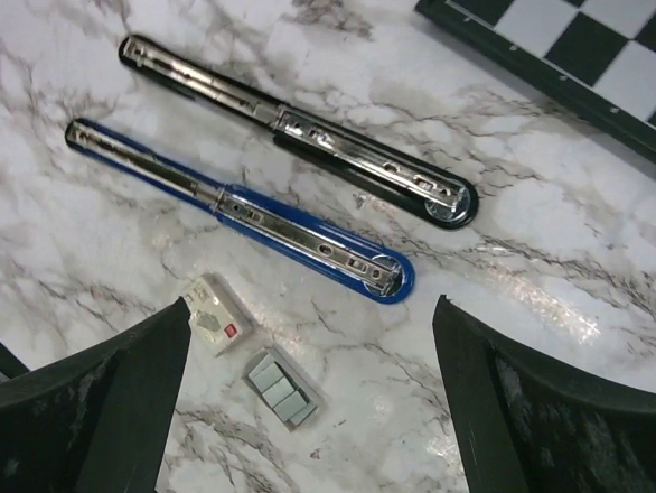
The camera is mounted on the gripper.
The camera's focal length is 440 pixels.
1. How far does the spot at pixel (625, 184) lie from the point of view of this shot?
0.276 metres
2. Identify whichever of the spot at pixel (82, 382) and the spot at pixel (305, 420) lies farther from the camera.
the spot at pixel (305, 420)
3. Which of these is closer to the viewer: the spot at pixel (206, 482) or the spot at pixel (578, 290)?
the spot at pixel (578, 290)
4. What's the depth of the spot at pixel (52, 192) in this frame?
0.372 metres
